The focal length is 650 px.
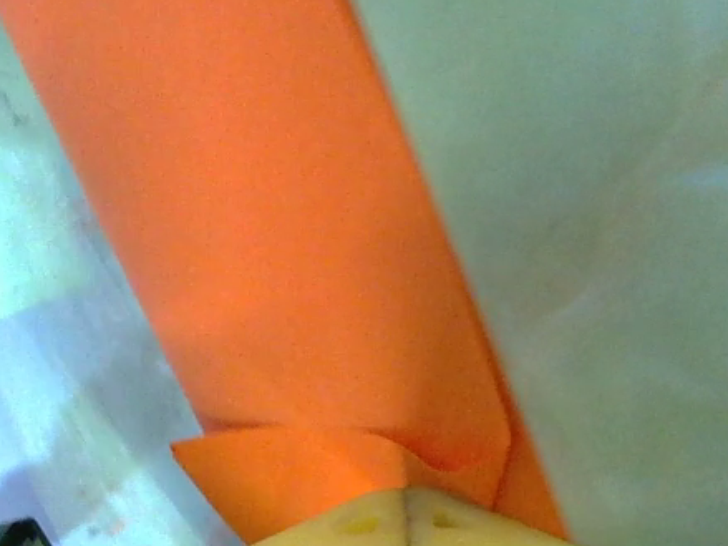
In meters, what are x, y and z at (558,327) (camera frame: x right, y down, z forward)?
(0.019, 0.005, 0.063)

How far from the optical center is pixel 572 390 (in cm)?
6.4

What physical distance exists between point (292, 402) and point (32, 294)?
182 mm

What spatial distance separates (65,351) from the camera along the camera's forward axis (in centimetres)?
24.8

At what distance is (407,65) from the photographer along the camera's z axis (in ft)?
0.21

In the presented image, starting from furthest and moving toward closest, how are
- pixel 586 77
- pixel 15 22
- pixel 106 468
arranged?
1. pixel 106 468
2. pixel 15 22
3. pixel 586 77

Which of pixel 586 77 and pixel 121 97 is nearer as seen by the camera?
pixel 586 77

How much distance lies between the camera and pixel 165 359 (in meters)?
0.16

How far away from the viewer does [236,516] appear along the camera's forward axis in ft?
0.49

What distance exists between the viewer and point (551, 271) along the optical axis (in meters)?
0.06

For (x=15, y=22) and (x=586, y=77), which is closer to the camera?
(x=586, y=77)

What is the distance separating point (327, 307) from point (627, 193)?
51 millimetres

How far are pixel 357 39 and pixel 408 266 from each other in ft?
0.09

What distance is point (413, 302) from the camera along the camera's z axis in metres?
0.08

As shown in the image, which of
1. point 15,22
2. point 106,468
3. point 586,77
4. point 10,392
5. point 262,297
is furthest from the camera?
point 10,392

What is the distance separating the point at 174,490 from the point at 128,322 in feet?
0.20

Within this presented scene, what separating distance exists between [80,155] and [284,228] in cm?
7.0

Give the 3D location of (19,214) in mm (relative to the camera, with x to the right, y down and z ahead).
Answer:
(-115, -19, 220)

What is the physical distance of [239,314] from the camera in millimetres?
115

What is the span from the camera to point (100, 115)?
0.12 m

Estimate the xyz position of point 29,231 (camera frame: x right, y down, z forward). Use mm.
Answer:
(-111, -14, 218)

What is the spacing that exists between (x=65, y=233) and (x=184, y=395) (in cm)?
6.4

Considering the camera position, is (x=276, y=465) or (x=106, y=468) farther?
(x=106, y=468)
